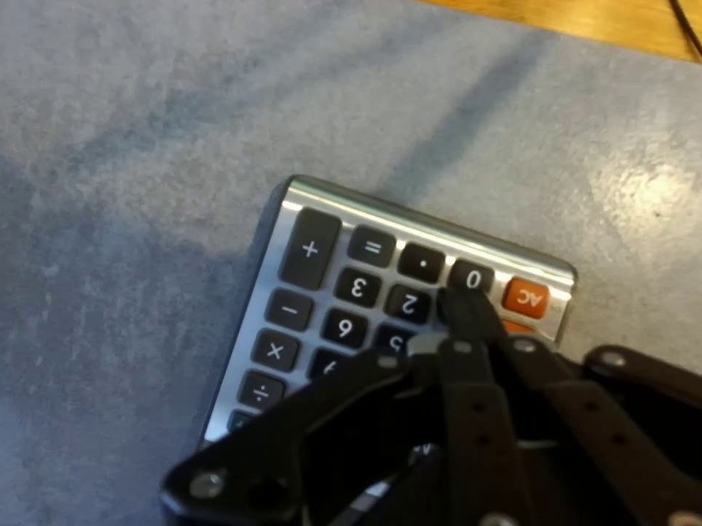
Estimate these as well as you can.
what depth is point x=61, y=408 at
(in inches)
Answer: Around 7.6 in.
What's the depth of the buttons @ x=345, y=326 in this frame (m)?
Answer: Around 0.176 m.
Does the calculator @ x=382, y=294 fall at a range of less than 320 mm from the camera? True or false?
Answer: True.
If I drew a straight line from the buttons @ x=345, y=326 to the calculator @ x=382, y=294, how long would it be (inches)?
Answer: Around 0.6 in.
